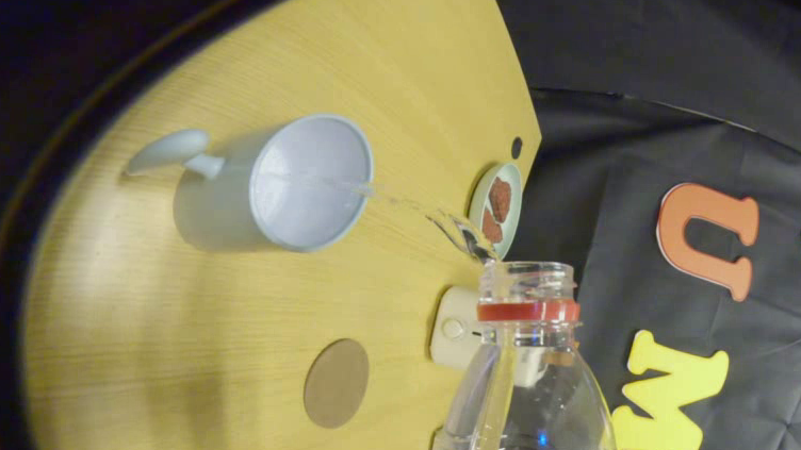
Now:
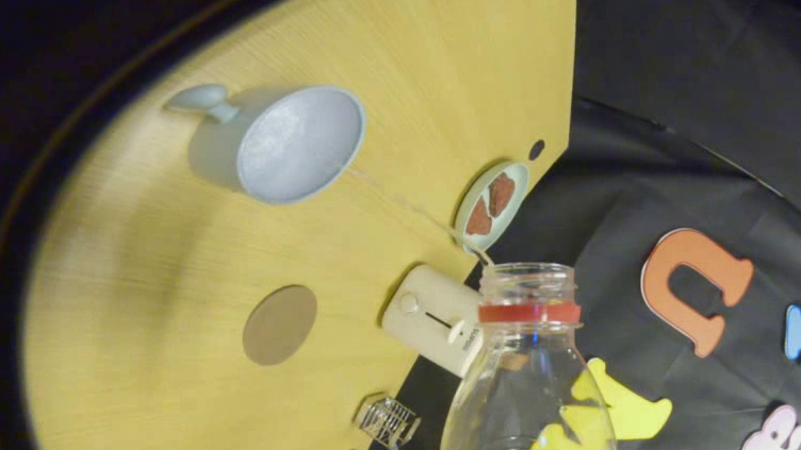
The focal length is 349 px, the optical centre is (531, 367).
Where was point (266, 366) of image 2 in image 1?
[336, 428]
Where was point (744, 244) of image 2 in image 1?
[739, 184]
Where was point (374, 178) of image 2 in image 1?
[379, 212]
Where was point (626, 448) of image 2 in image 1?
[696, 410]
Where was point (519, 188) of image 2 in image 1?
[514, 188]
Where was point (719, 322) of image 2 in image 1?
[745, 263]
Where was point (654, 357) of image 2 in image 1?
[696, 314]
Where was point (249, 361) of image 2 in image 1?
[318, 427]
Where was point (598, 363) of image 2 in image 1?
[645, 334]
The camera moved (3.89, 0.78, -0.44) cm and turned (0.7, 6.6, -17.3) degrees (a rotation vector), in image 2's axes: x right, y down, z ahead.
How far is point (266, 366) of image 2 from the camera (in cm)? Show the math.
Same point in image 1: (336, 428)
Lens distortion: too large to triangulate
Depth ~ 32.5 cm
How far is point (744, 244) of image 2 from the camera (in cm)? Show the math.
Same point in image 1: (739, 184)
Lens distortion: too large to triangulate
Depth ~ 78.2 cm
